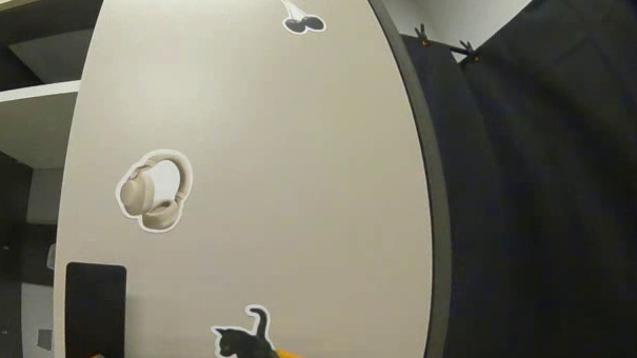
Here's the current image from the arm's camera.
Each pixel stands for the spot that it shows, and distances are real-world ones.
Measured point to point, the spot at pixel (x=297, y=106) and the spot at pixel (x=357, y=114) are 4.6 cm apart.
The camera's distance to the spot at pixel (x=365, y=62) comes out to 27.3 cm.
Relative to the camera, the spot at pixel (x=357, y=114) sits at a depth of 24.9 cm.
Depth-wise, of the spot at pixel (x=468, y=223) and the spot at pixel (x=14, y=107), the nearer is the spot at pixel (x=14, y=107).
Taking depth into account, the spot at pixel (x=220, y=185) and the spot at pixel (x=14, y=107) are 27.6 cm apart.
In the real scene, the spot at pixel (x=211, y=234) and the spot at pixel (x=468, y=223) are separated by 78.0 cm, point to point.
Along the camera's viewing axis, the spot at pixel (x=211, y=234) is 18.5 cm out.
